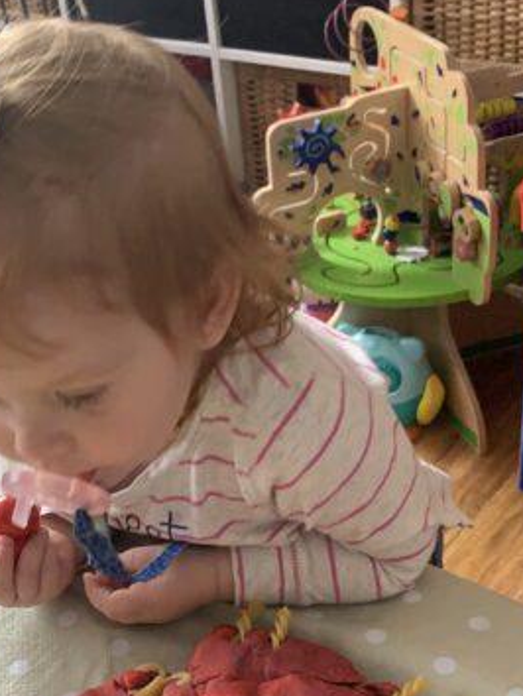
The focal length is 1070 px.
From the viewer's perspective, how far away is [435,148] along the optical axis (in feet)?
5.21

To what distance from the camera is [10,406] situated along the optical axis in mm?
501

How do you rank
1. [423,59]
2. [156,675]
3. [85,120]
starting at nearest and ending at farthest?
1. [85,120]
2. [156,675]
3. [423,59]

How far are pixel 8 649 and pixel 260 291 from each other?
0.26 m

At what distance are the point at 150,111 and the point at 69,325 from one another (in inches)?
4.3

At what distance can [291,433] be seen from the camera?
61cm

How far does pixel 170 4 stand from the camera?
221 cm

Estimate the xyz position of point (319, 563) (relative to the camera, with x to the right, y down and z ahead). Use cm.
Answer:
(3, 13, 63)

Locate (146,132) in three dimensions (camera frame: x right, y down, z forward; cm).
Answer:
(-5, -10, 49)

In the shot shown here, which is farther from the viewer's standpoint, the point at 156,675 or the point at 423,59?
the point at 423,59

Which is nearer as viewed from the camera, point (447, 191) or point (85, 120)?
point (85, 120)

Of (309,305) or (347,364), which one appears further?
(309,305)

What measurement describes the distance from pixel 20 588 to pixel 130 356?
0.69 ft

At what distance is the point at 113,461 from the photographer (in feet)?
1.77

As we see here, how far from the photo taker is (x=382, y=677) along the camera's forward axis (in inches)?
22.9

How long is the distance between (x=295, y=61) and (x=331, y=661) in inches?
64.4

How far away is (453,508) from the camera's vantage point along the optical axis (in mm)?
712

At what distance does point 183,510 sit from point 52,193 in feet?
0.82

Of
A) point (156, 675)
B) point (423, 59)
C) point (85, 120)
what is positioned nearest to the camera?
point (85, 120)

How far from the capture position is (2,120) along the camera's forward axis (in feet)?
1.53

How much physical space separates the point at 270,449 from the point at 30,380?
172mm

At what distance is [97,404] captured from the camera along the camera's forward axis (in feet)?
1.65

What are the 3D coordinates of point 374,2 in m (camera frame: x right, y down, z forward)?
(0.19, -0.59, 1.91)
